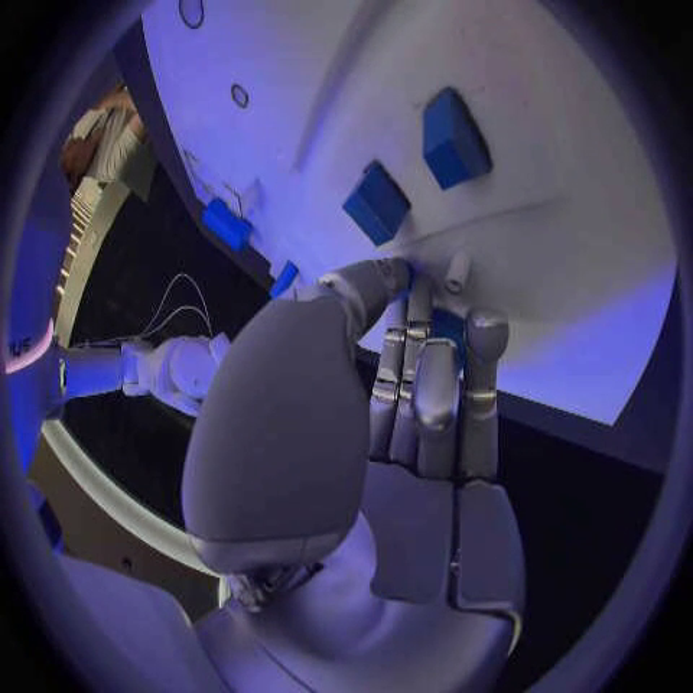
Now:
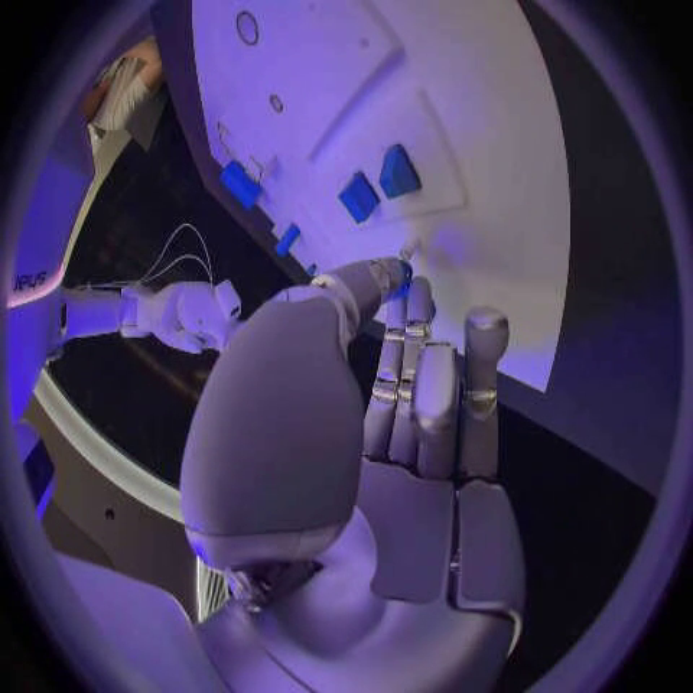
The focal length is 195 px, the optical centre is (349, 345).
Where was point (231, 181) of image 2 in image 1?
[215, 221]
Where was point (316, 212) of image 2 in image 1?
[315, 242]
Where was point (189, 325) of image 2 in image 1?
[186, 385]
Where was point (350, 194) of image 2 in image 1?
[361, 200]
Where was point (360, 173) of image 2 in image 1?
[375, 165]
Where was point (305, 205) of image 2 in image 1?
[300, 236]
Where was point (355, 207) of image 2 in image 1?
[373, 219]
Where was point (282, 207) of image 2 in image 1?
[274, 243]
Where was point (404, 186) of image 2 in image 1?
[467, 166]
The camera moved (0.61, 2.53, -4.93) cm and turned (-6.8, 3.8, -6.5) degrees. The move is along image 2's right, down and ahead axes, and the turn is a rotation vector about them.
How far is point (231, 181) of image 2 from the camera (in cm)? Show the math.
Same point in image 1: (215, 221)
Lens distortion: too large to triangulate
Depth ≈ 20.6 cm
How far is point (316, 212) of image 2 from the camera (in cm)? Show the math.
Same point in image 1: (315, 242)
Lens distortion: too large to triangulate
Depth ≈ 19.5 cm
